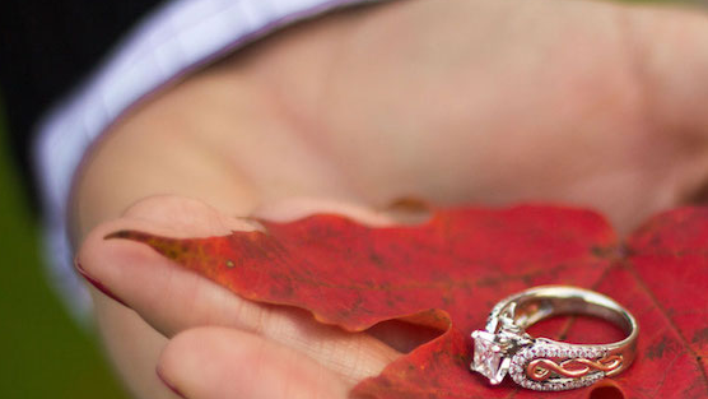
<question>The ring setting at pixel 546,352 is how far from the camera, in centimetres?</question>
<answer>20.1 cm</answer>
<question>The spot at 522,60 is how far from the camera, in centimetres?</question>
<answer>26.5 cm</answer>
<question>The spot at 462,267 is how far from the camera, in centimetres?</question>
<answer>22.0 cm</answer>
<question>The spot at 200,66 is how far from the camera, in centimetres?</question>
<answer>27.3 cm</answer>
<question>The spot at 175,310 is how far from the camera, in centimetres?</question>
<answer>18.9 cm</answer>
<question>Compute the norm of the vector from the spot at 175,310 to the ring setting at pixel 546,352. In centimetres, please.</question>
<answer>5.1 cm</answer>
